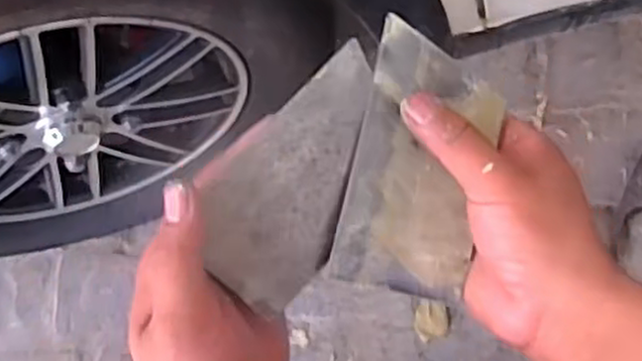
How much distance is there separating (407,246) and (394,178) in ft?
0.120

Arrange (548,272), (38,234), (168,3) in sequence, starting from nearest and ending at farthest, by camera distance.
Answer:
(548,272) < (168,3) < (38,234)

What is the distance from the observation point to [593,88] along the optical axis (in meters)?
0.913

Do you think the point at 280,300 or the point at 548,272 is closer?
the point at 548,272

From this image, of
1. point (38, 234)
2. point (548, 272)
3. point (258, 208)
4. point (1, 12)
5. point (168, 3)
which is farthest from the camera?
point (38, 234)

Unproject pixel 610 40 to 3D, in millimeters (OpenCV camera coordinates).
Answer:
(371, -179, 919)

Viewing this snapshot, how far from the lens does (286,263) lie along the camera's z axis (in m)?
0.374

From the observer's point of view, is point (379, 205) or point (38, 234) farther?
point (38, 234)

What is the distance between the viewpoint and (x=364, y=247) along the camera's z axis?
14.78 inches

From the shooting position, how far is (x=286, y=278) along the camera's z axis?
1.229 feet

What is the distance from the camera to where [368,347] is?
2.924 feet

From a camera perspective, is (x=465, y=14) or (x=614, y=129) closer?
(x=465, y=14)

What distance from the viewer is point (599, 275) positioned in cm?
33.0

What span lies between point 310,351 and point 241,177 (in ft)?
1.936

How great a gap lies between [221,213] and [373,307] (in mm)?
580

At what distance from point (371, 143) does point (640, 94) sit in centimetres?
64.6

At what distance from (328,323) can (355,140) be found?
0.572 meters

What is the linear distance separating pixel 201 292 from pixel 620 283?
0.194 meters

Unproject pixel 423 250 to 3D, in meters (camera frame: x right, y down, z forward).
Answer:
(0.055, 0.037, 0.382)

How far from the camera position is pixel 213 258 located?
36.4 cm

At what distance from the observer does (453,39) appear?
66.2 centimetres

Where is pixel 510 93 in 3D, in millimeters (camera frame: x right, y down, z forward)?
(246, -112, 937)

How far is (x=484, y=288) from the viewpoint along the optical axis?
367 millimetres
